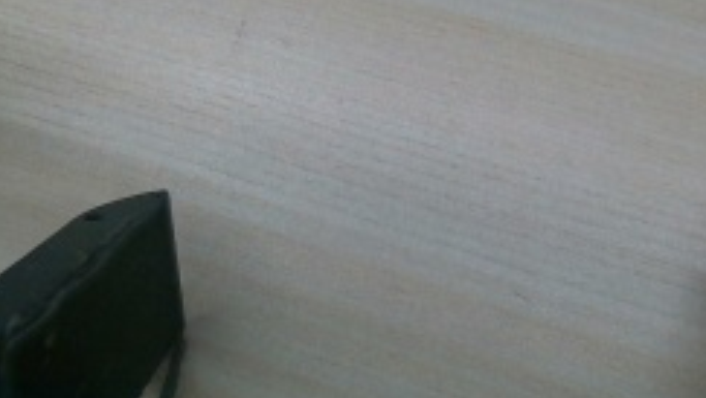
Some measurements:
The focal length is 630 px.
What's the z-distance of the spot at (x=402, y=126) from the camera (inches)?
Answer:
4.6
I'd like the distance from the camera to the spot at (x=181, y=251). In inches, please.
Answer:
4.3
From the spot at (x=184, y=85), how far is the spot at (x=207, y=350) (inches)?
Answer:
2.0
